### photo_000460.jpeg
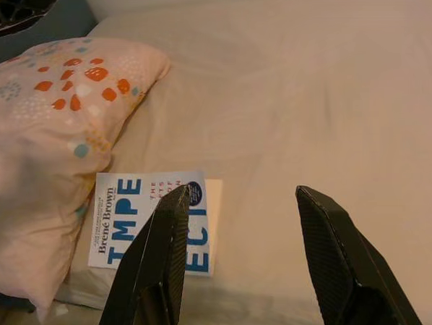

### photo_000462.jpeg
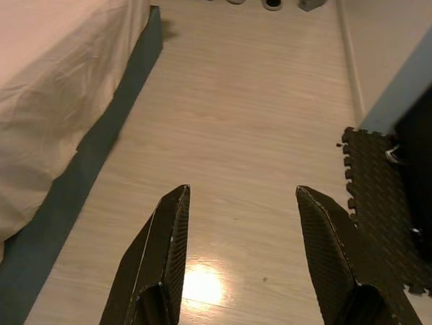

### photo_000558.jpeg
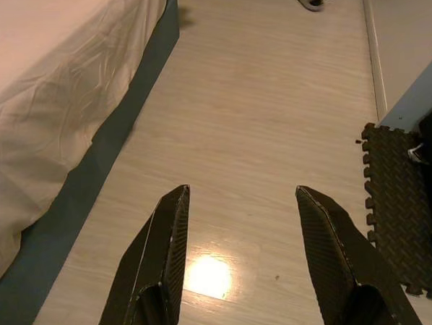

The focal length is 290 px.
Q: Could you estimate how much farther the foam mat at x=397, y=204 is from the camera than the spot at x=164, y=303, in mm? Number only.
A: 790
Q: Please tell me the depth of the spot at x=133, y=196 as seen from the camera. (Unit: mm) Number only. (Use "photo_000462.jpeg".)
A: 889
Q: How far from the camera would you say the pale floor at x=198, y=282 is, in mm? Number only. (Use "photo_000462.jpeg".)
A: 772
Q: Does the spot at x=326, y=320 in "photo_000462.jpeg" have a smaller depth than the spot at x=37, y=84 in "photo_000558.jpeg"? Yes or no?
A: Yes.
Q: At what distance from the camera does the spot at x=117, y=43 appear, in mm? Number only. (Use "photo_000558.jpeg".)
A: 772
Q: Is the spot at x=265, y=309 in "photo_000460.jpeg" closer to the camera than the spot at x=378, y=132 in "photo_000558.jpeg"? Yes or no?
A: Yes.
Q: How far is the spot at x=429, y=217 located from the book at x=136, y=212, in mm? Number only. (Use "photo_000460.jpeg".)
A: 404
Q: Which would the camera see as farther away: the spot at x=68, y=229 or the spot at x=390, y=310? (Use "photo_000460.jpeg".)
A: spot at x=68, y=229
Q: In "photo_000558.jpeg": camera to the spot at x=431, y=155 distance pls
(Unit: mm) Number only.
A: 869
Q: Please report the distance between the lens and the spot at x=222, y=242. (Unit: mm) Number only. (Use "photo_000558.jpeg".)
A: 816
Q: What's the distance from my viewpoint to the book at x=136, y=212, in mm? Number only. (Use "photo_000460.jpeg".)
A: 446
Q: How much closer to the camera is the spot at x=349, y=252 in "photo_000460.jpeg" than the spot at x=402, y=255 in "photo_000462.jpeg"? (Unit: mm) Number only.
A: 741
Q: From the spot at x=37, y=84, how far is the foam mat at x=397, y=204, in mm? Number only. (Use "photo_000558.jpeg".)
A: 968
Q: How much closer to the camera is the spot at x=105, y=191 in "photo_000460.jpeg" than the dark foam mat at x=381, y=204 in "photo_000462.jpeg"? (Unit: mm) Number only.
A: 432
